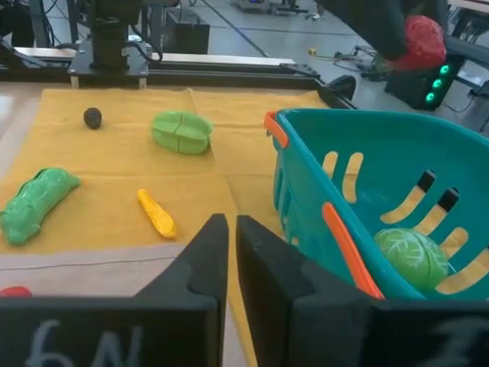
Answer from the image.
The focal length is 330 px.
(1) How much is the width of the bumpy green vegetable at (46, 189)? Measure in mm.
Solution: It measures about 28 mm.
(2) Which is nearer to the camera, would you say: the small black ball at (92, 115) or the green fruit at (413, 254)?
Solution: The green fruit is closer to the camera.
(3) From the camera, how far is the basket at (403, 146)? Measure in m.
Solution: 0.307 m from the camera.
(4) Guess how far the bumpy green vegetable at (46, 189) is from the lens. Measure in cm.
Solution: Roughly 28.4 cm from the viewpoint.
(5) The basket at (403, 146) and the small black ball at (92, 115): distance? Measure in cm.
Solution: roughly 34.4 cm
